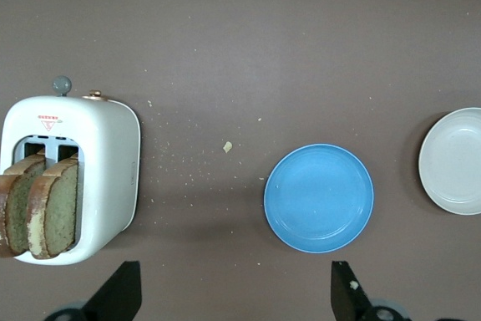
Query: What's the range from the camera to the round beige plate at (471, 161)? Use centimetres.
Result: Around 60.1 cm.
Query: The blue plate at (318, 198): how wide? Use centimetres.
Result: About 19.9 cm across.
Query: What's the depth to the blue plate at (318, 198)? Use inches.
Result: The blue plate at (318, 198) sits about 23.4 in away.
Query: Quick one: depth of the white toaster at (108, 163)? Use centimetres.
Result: 43.3 cm from the camera.
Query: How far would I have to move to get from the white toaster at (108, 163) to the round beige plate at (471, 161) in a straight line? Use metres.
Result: Roughly 0.625 m in a straight line.
